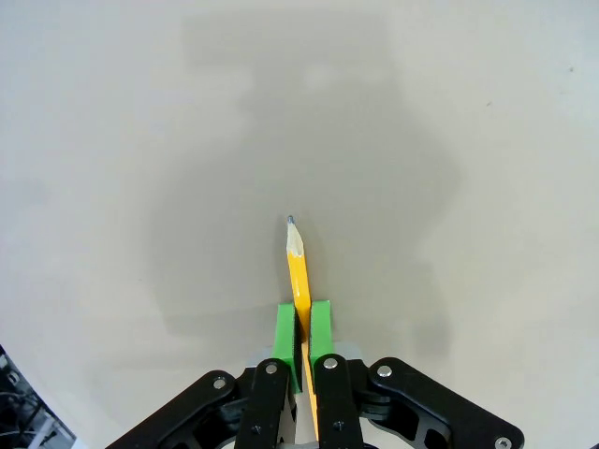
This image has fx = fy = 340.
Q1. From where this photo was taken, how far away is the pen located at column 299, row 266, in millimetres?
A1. about 142 mm

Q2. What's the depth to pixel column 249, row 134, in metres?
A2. about 0.128 m

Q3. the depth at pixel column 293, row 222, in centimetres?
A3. about 14.0 cm

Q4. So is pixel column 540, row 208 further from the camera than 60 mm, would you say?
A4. yep

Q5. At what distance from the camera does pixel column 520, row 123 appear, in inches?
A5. about 4.7 in

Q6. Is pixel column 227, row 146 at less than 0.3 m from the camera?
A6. yep

